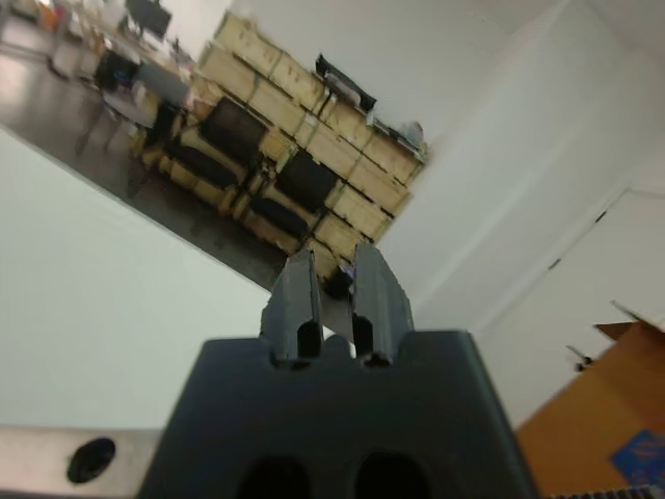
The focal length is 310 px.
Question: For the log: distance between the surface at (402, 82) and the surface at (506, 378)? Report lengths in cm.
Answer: 259.8 cm

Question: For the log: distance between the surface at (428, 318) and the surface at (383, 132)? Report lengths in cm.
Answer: 169.8 cm

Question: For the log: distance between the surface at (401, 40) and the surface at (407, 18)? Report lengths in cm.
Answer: 17.1 cm

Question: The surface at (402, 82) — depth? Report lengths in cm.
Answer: 273.6 cm

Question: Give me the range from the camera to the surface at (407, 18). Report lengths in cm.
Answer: 259.9 cm

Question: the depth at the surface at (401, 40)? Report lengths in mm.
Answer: 2645 mm

